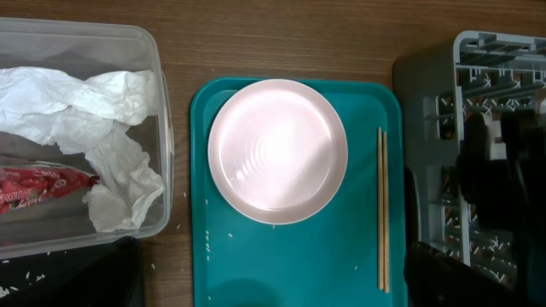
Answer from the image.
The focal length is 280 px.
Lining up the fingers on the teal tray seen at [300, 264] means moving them 4 centimeters right and 23 centimeters down.
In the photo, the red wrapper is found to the left of the gripper.
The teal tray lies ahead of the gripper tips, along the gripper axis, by 21 centimeters.
